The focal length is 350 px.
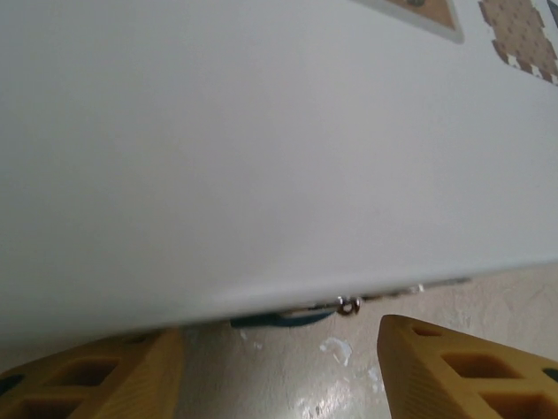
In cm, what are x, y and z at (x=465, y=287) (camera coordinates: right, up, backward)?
(10.0, -4.2, -18.6)

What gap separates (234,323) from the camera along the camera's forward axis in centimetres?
11.8

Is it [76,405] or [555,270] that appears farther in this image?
[555,270]

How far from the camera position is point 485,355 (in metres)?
0.07

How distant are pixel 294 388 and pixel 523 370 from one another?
0.255 ft

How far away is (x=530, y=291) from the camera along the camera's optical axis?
0.712 ft

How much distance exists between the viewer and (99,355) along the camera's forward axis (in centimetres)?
7.2

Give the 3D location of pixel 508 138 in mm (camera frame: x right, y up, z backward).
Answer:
(48, 15, -72)

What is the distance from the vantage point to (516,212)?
6.5 cm

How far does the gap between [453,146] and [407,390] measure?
53 millimetres

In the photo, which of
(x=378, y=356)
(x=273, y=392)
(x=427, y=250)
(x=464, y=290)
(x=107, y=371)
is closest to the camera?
(x=427, y=250)

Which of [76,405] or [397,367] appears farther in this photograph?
[397,367]

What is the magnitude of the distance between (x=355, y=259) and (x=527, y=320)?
22.3 cm

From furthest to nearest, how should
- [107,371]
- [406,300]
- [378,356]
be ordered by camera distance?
[406,300], [378,356], [107,371]

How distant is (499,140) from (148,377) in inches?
3.44

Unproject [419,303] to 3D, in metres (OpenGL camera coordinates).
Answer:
(0.067, -0.045, -0.165)

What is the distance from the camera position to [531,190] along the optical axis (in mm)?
70

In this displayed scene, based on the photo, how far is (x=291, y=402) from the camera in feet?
0.39

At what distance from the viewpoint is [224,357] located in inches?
4.43

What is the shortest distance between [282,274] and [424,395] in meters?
0.05

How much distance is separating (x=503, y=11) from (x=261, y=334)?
0.400ft

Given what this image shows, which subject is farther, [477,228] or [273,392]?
[273,392]

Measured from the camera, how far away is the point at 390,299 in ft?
0.51
